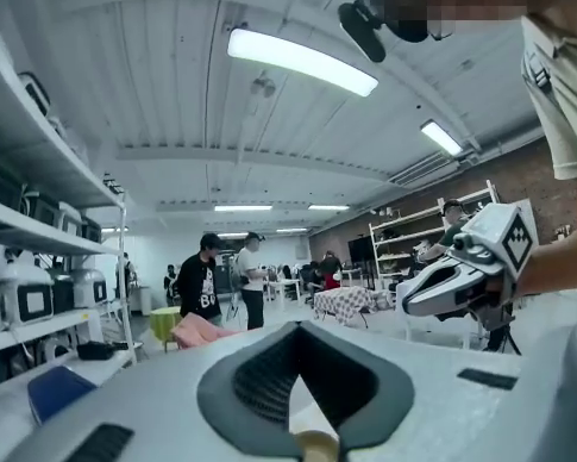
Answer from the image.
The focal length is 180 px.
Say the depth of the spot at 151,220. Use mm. About 4263 mm
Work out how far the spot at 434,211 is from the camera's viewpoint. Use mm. About 3141 mm
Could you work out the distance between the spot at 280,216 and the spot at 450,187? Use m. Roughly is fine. About 4.19 m
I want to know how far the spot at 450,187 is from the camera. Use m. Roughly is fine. About 3.10 m
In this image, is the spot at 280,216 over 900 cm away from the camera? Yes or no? No
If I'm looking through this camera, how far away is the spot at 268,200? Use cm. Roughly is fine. About 459 cm
